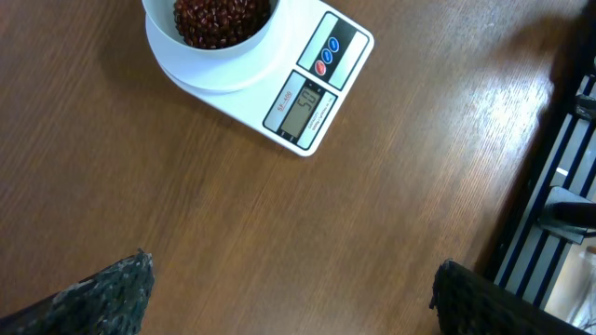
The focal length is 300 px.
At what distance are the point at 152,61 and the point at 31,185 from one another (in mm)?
189

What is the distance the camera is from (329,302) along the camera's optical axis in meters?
0.33

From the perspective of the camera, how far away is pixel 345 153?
1.097 feet

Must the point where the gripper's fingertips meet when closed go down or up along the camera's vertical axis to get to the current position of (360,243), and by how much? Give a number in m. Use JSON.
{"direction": "down", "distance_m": 0.048}

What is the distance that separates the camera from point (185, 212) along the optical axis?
328mm

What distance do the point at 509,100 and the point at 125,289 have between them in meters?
0.41

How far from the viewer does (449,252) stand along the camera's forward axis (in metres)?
0.33

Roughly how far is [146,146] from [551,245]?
0.45 m

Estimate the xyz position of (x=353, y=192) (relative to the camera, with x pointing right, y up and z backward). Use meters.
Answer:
(0.060, -0.026, -0.332)

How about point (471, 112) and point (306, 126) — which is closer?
point (306, 126)

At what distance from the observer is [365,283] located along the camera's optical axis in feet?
1.07

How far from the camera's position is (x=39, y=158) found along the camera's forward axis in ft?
1.08

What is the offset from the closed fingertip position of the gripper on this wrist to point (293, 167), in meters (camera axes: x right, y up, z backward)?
(-0.004, 0.035, -0.237)

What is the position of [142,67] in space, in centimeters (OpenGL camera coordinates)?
(-17.5, 11.3, -33.6)

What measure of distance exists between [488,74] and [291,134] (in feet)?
0.78

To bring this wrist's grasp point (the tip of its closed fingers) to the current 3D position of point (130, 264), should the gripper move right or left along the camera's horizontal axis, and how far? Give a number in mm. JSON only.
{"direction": "left", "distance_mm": 46}

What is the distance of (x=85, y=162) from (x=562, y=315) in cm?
54.9

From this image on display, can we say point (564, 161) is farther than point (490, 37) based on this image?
No

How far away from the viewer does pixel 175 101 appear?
334 millimetres

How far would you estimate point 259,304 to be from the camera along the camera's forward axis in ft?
1.06

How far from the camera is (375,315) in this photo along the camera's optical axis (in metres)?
0.33

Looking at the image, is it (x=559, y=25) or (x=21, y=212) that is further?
(x=559, y=25)

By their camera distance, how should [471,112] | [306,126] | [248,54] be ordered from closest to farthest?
[248,54] < [306,126] < [471,112]

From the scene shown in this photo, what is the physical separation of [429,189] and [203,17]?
29.3 cm

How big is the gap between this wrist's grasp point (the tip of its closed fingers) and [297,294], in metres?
0.25

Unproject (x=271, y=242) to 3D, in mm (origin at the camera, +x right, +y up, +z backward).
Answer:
(-29, -80, -328)

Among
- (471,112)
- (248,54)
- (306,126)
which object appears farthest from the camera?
(471,112)
